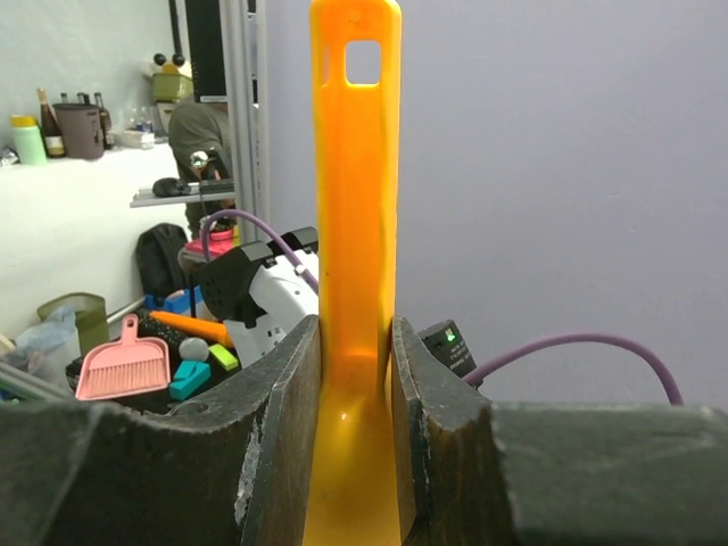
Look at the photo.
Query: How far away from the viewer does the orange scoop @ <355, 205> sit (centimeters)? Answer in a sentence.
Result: The distance from the camera to the orange scoop @ <355, 205> is 12.6 cm.
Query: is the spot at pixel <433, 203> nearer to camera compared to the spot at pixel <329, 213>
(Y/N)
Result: N
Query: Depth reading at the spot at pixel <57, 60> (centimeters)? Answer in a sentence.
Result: Measured from the camera, the spot at pixel <57, 60> is 226.9 cm away.
